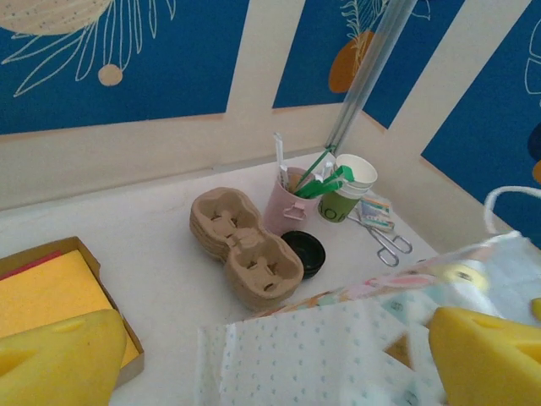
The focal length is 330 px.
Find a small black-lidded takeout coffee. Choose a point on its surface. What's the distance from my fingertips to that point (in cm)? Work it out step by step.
Where the fingertips would meet: pixel (276, 326), depth ≈ 9.4 cm
Small black-lidded takeout coffee: pixel (304, 251), depth ≈ 62.4 cm
Ahead = object depth − fingertip depth = 62.4 − 9.4 = 53.0 cm
Right of the fingertips ≈ 6.2 cm
Down from the fingertips ≈ 5.7 cm
Distance = √(ahead² + right² + down²) = √(53.0² + 6.2² + 5.7²) = 53.7 cm
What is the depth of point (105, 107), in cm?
54.4
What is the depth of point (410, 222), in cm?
87.9
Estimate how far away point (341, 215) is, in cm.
70.7
